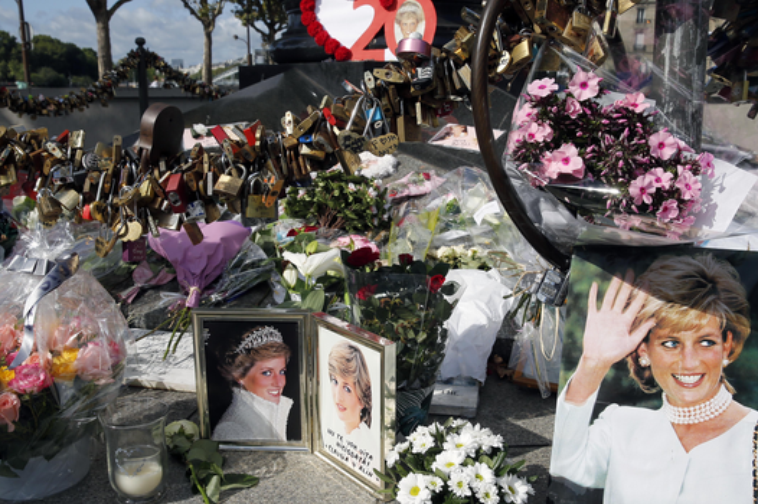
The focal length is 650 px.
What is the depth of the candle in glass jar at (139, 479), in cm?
209.4
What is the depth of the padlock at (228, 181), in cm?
217.4
